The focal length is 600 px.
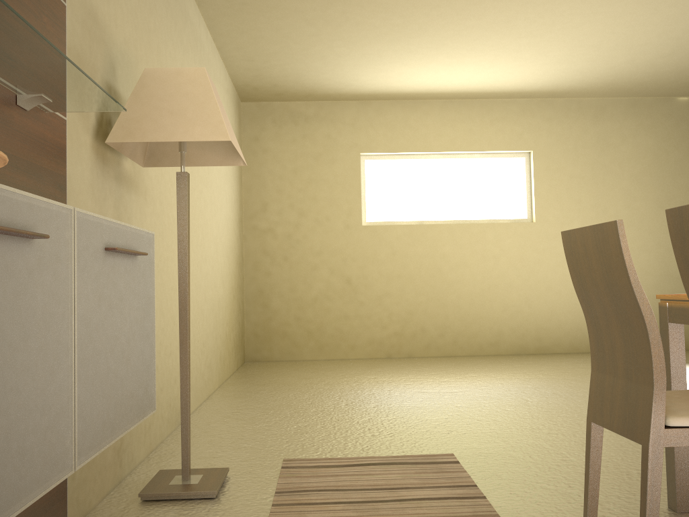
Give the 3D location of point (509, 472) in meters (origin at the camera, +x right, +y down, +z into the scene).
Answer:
(0.74, 0.96, 2.67)

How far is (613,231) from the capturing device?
1674 mm

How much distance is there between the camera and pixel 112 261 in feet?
4.98

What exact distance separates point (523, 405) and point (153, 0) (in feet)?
11.3

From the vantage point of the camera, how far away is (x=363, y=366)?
6.22 m

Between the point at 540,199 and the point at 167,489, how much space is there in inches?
224

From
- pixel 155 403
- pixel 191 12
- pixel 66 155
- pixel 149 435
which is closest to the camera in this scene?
pixel 155 403

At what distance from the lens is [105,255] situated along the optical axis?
4.82 feet

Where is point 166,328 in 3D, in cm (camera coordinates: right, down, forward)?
(-103, 41, 346)

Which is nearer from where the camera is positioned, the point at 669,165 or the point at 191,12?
the point at 191,12

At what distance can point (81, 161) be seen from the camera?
7.50 ft

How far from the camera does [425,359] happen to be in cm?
672

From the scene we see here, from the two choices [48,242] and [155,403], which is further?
[155,403]

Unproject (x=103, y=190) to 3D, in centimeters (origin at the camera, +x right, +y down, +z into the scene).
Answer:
(-101, -29, 251)

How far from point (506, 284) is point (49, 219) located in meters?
6.26

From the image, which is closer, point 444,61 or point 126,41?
point 126,41

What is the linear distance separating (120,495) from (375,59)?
4493 mm

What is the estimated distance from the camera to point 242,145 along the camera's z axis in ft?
22.6

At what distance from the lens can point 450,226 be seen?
22.7ft

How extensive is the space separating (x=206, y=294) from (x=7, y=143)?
303cm

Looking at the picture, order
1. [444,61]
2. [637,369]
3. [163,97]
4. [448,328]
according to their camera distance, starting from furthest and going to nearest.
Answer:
[448,328] > [444,61] > [163,97] > [637,369]

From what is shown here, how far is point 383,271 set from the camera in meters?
6.88

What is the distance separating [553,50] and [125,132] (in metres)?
4.50
